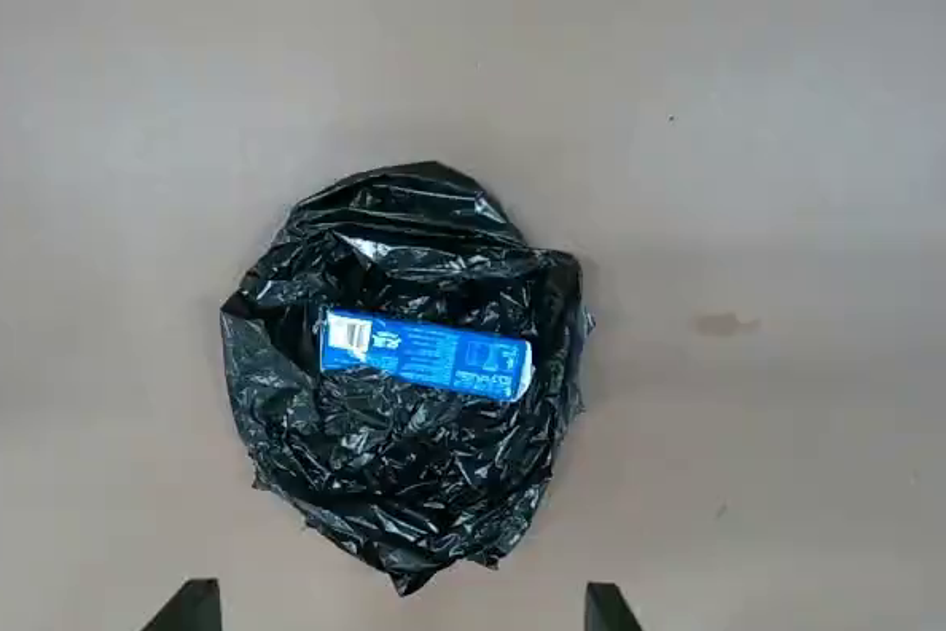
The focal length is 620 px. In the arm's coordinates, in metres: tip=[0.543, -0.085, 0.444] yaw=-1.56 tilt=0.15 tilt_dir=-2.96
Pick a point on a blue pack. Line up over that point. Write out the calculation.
Blue pack: pixel (470, 362)
Where the gripper would land: (424, 327)
Gap right in the picture ≈ 0.040 m
Gap up in the picture ≈ -0.031 m
Picture right, in the arm's axes = (cos(yaw), sin(yaw)) = (cos(-1.56), sin(-1.56)) = (0.011, -1.000)
Picture up, in the arm's axes = (-sin(yaw), cos(yaw)) = (1.000, 0.011)
Move = gap right * picture right + gap up * picture up = 0.040 * (0.011, -1.000) + (-0.031) * (1.000, 0.011) = (-0.031, -0.040) m
New position = tip + move = (0.543, -0.085) + (-0.031, -0.040) = (0.512, -0.125) m
Length of the move = sqrt((-0.031)^2 + (-0.040)^2) = 0.051 m
Already lined up (within 0.02 m)? 0.051 >= 0.02, so no
